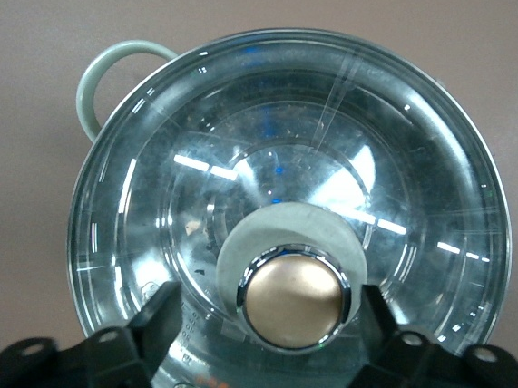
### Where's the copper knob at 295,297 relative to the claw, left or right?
right

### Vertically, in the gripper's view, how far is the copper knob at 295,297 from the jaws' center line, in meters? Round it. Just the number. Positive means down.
-0.02

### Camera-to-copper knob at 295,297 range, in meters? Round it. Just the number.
0.13

